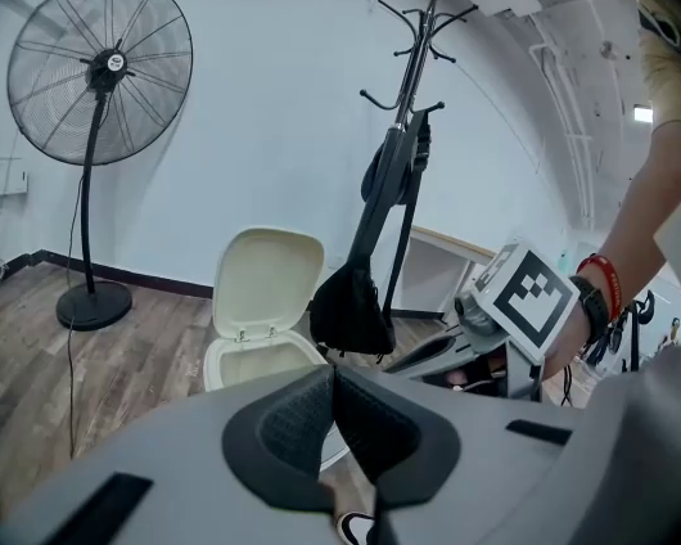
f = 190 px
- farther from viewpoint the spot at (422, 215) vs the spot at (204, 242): The spot at (422, 215)
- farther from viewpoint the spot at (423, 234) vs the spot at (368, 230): The spot at (423, 234)
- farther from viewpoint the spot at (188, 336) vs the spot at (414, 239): The spot at (414, 239)
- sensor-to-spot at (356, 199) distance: 1157 millimeters
